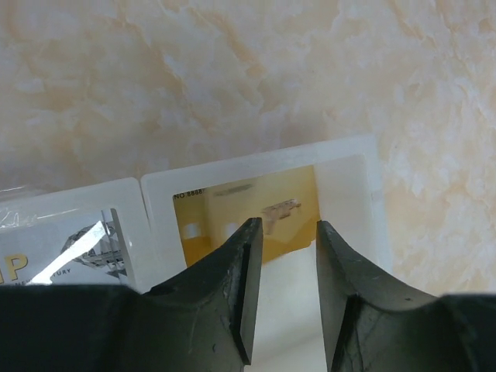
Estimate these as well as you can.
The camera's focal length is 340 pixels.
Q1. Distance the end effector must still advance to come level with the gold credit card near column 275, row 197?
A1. Roughly 4.9 cm

